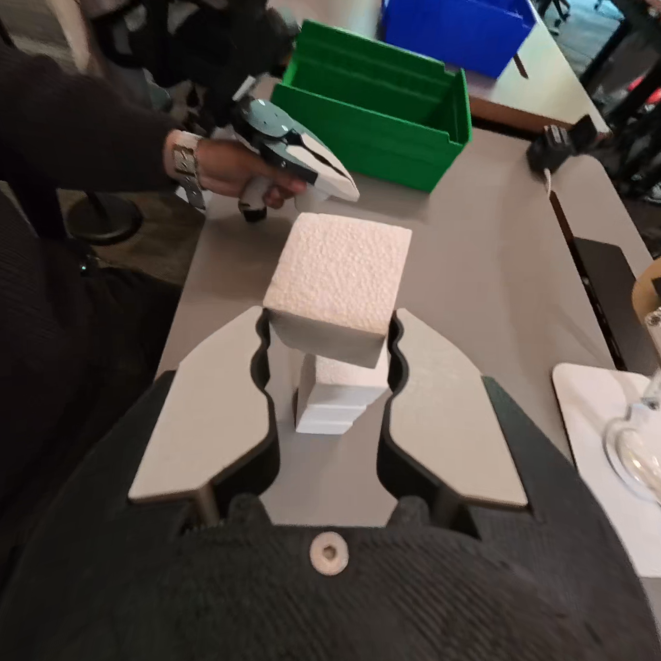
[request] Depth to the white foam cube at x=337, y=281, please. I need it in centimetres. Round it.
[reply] 13 centimetres
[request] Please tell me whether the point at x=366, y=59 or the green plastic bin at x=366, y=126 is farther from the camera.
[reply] the point at x=366, y=59
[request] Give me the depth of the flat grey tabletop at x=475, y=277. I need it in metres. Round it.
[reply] 0.48 metres
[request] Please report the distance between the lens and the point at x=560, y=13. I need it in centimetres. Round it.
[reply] 344 centimetres
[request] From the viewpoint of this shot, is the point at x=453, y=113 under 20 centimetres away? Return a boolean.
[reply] false
